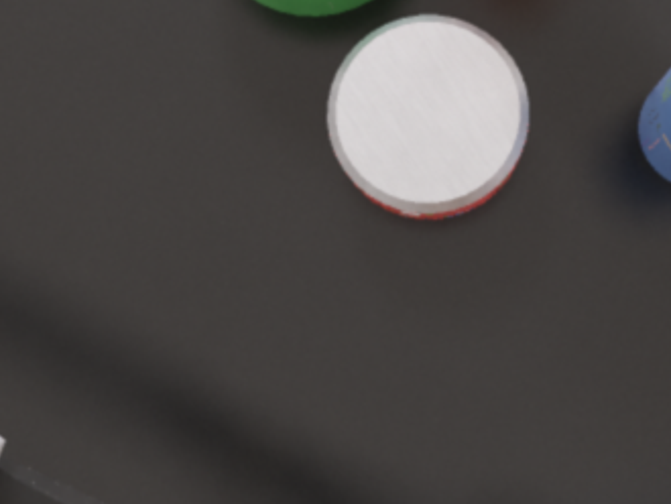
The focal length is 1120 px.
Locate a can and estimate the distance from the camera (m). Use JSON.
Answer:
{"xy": [428, 116], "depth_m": 0.465}

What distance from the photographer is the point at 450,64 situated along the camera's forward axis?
46.6 cm

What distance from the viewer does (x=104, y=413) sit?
20.00 inches

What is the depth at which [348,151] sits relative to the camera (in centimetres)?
46.8

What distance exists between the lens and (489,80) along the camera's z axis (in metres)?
0.464
